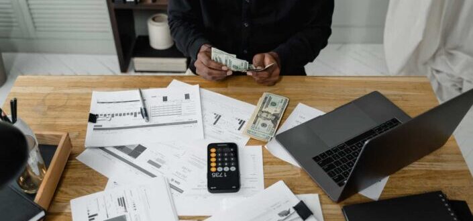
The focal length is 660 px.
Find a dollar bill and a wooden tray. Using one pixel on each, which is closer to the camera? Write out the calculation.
Dollar bill: at (233, 62), depth ≈ 165.3 cm
Wooden tray: at (53, 165), depth ≈ 141.9 cm
Comparison: 141.9 < 165.3
Closer to the camera: wooden tray
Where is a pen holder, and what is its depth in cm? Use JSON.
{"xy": [33, 161], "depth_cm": 138.9}
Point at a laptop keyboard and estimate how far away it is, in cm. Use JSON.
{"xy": [349, 153], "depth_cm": 149.6}
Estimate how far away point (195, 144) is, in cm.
153.4
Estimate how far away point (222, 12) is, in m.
1.887
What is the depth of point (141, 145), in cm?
153.0
